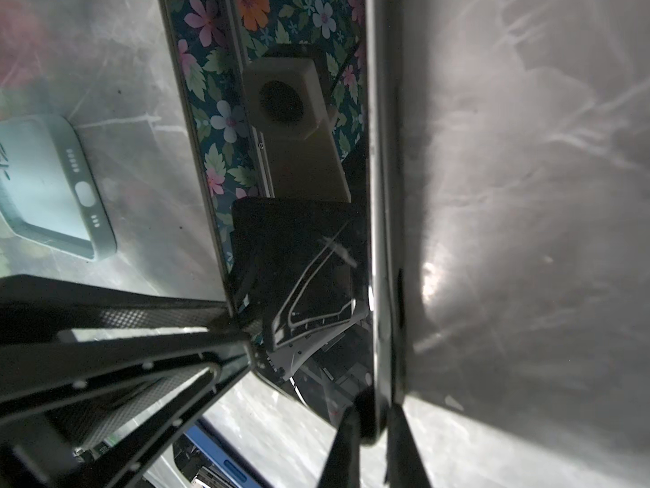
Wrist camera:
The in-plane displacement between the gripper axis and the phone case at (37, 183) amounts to 8.3 in to the left and 1.4 in up.
